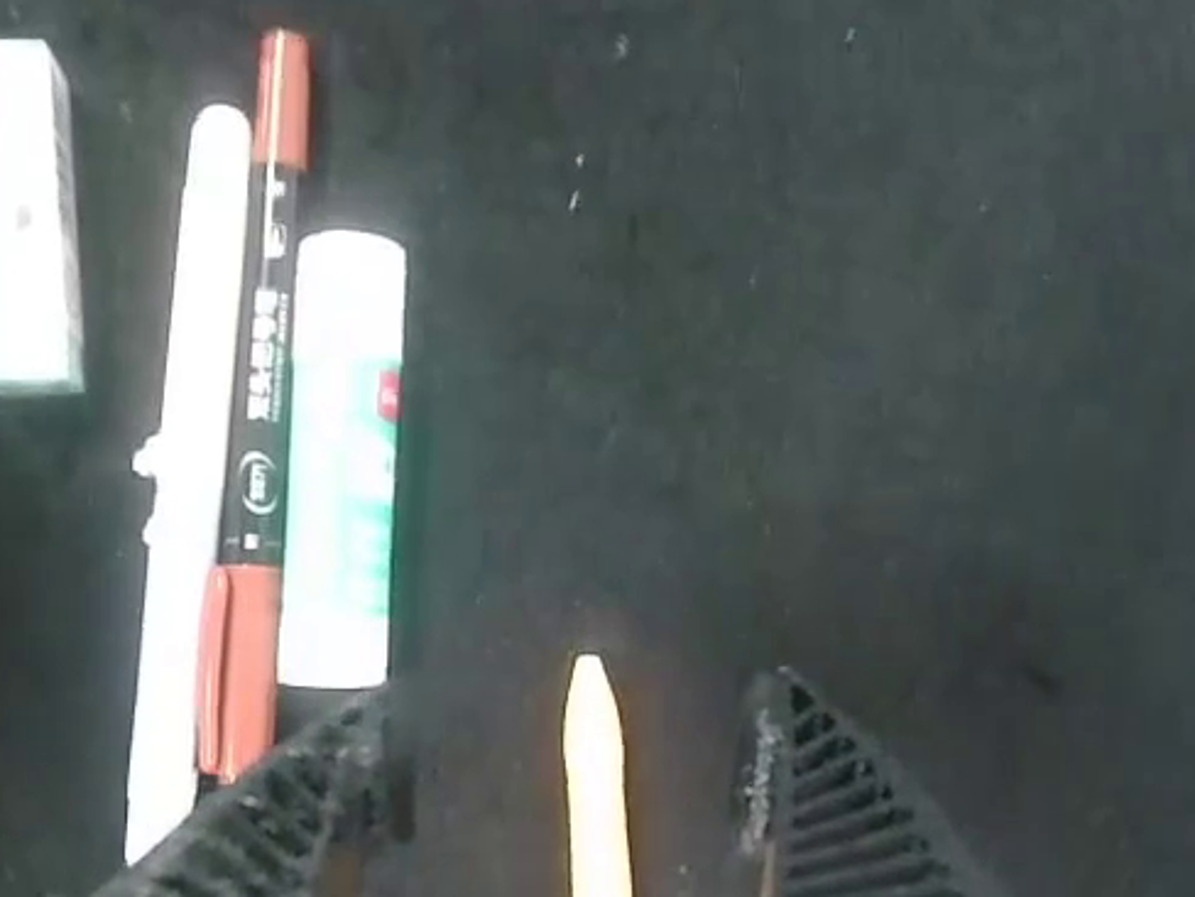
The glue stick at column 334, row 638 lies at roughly 19 centimetres from the camera.
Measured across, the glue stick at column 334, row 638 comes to 2 centimetres.
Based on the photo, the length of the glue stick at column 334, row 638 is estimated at 8 centimetres.
